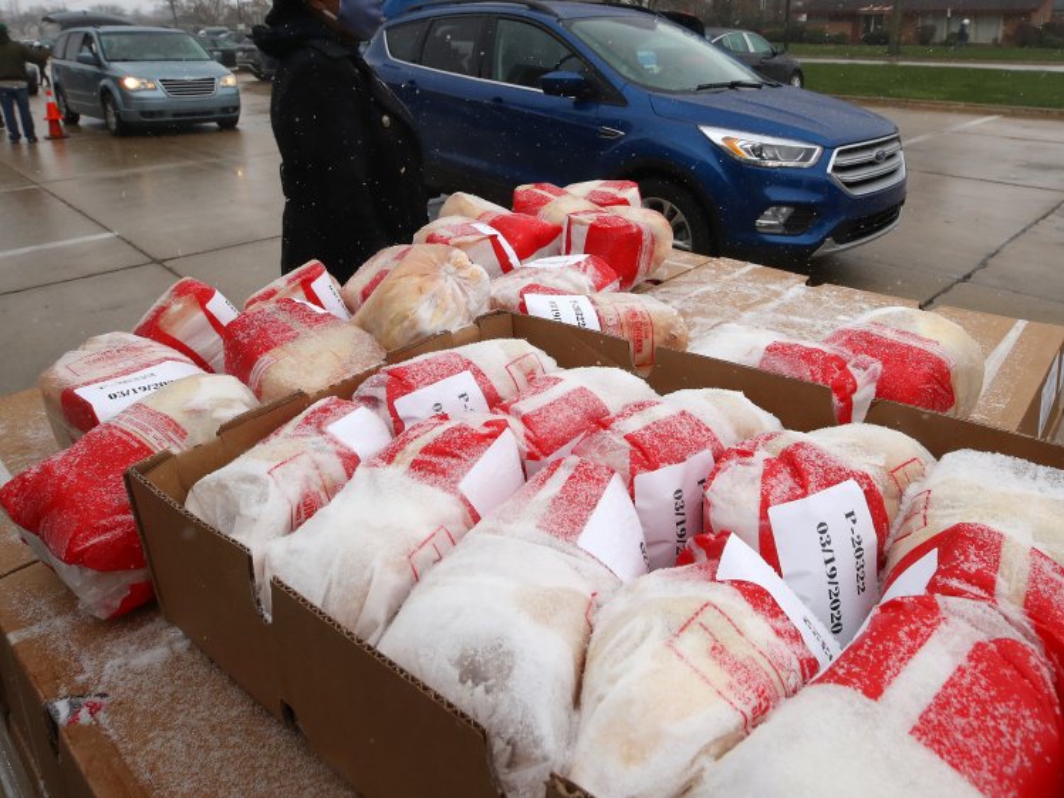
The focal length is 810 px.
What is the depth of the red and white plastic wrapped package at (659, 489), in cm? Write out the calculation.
Edge pixels: (593, 425), (679, 555)
True size ≈ 26.1 cm
Size in pixels = √((679 − 593)² + (555 − 425)²) = 156 px
Distance from the camera = focal length × true size / size in pixels = 810 × 26.1 / 156 = 135.5 cm
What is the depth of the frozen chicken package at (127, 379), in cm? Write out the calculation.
Edge pixels: (53, 432), (189, 358)
True size ≈ 34.7 cm
Size in pixels = √((189 − 53)² + (432 − 358)²) = 155 px
Distance from the camera = focal length × true size / size in pixels = 810 × 34.7 / 155 = 181.3 cm
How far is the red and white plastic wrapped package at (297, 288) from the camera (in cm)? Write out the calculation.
Edge pixels: (244, 303), (350, 313)
True size ≈ 29.0 cm
Size in pixels = √((350 − 244)² + (313 − 303)²) = 106 px
Distance from the camera = focal length × true size / size in pixels = 810 × 29.0 / 106 = 221.6 cm
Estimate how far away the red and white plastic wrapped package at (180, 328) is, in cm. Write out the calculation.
Edge pixels: (135, 326), (223, 372)
True size ≈ 26.2 cm
Size in pixels = √((223 − 135)² + (372 − 326)²) = 99 px
Distance from the camera = focal length × true size / size in pixels = 810 × 26.2 / 99 = 214.4 cm
